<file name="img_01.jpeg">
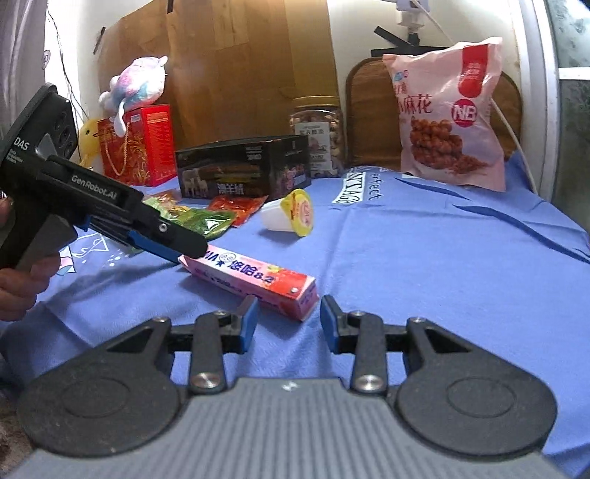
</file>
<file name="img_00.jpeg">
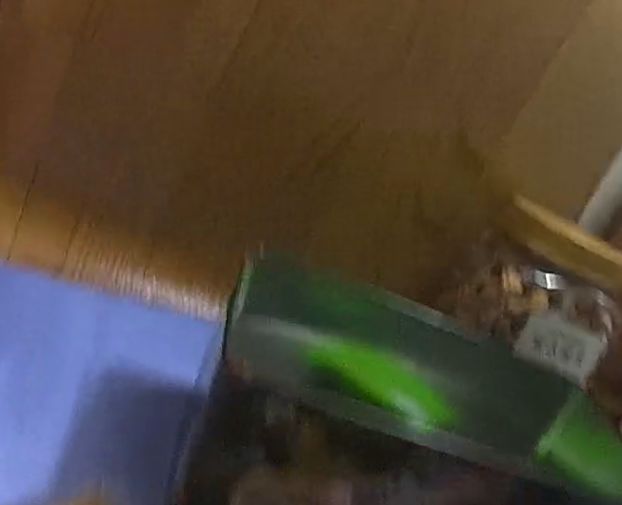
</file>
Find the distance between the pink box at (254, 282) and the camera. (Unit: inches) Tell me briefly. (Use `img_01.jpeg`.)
I'd estimate 6.4 in.
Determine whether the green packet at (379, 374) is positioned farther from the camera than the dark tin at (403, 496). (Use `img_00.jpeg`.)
yes
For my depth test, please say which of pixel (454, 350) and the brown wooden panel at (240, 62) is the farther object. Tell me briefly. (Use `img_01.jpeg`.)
Probably the brown wooden panel at (240, 62).
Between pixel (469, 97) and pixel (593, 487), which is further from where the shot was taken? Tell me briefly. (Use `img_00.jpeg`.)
Pixel (469, 97) is more distant.
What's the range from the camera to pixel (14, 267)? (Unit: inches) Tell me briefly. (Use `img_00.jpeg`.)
Roughly 14.8 in.
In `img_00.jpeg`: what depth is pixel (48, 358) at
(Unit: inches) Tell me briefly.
Roughly 12.8 in.
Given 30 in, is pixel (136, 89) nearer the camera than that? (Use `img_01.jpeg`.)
yes
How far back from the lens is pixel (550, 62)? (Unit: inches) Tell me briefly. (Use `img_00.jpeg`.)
About 16.8 in.
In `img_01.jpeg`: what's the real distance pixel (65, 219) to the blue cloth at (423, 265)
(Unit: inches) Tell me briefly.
Looks like 10.5 in.
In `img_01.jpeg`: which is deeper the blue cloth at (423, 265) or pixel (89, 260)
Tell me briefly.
Pixel (89, 260) is further.
